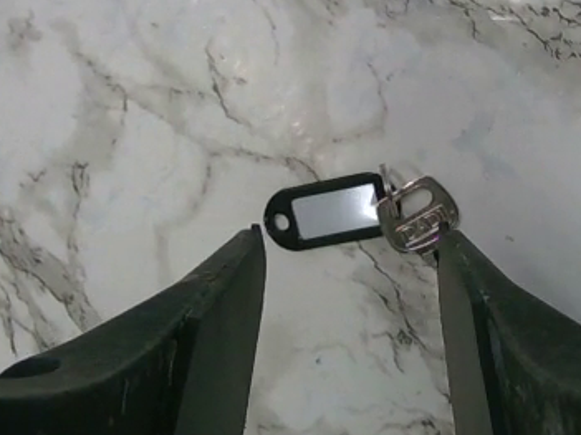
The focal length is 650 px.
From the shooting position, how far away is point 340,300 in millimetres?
226

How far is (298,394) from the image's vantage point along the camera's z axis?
238 millimetres

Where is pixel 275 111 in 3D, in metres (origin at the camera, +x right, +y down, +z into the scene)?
(-0.005, -0.037, 0.224)

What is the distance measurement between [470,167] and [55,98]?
0.529 ft

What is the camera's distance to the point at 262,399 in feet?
0.801

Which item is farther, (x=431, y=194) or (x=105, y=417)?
(x=431, y=194)

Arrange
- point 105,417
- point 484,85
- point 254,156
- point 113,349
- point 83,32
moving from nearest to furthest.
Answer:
point 105,417
point 113,349
point 484,85
point 254,156
point 83,32

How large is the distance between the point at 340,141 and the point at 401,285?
52mm

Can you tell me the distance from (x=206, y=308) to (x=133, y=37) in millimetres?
167

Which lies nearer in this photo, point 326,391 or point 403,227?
point 403,227

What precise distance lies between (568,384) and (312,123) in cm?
16.7

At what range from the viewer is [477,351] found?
90 mm

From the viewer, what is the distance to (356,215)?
21.8cm

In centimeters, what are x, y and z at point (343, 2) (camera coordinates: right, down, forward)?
(1.7, -7.1, 20.8)

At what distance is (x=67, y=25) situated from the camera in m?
0.253

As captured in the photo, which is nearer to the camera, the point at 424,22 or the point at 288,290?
the point at 424,22

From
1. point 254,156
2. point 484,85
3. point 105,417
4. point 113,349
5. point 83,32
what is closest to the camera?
point 105,417

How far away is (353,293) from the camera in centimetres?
22.4

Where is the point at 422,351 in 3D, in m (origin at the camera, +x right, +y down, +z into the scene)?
(0.044, 0.044, 0.217)

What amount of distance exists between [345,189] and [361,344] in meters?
0.054

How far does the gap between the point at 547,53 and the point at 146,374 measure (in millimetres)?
157

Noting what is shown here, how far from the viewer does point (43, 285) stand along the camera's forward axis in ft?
0.906

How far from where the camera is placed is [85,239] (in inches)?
10.41
